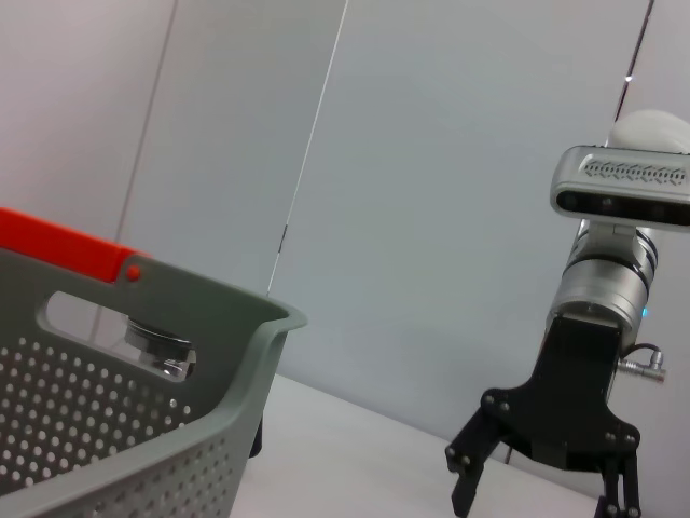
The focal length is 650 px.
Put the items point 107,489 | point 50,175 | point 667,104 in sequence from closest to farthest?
point 107,489 → point 50,175 → point 667,104

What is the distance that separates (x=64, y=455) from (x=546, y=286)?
1.982ft

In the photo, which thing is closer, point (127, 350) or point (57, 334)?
point (57, 334)

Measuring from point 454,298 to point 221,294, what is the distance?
541 mm

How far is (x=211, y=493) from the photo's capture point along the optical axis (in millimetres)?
288

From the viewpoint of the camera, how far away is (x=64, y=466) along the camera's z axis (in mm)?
393

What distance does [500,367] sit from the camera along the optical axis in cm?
83.7

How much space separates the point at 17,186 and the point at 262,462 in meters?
0.322

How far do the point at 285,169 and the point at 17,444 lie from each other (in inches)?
22.36

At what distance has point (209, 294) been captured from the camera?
365 millimetres

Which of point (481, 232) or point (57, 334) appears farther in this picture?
point (481, 232)

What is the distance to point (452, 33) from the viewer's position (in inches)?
33.56

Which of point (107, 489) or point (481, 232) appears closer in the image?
point (107, 489)

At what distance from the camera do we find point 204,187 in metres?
0.759

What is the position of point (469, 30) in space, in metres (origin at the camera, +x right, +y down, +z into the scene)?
(0.168, -0.298, 0.846)

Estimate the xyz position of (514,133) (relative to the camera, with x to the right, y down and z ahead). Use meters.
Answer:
(0.222, -0.165, 0.830)

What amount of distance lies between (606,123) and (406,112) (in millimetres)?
246

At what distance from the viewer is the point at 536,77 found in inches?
32.32

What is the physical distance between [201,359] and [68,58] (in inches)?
10.48

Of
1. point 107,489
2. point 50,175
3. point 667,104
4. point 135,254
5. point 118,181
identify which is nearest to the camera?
point 107,489

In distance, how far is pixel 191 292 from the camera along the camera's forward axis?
1.212ft

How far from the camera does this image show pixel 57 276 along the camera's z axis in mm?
400

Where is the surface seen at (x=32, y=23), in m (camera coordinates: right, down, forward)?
(-0.207, -0.163, 0.449)
